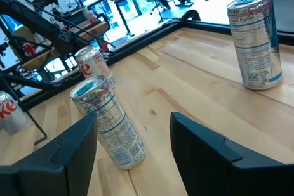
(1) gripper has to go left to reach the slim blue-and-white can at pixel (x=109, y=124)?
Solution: yes
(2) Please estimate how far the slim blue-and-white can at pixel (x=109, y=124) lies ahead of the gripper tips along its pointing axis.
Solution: About 132 millimetres along the axis.
